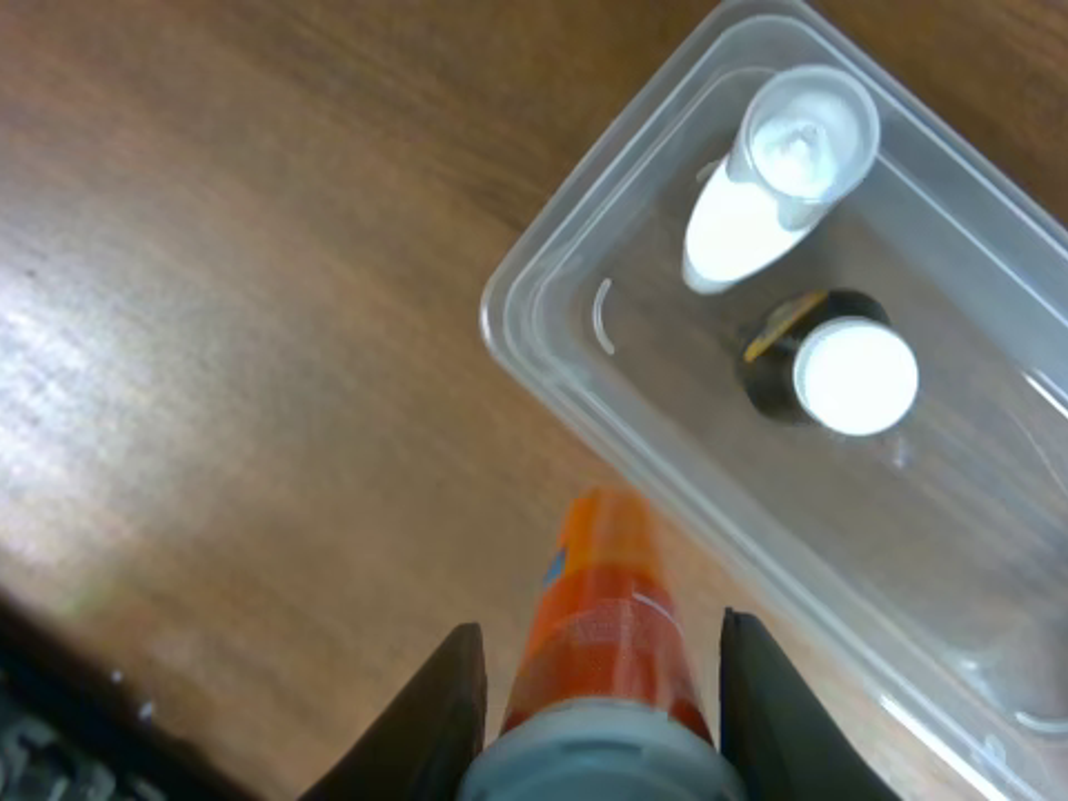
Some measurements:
Does the white bottle located at (797, 163) fall inside the right half of the frame?
yes

To move the container located at (1026, 548) farther from the frame's centre, would a right or left pan of the camera help?
left

Would turning the camera left reduce the error in centring the container located at (1026, 548)?
no

Which side edge of the image, right or left, would the white cap located at (853, 370) reach first if pushed sideways along the shortest route out?
right

If a scanner read this picture from top to bottom, which of the white bottle located at (797, 163) or the white cap located at (853, 370) would get scanned first?
the white bottle

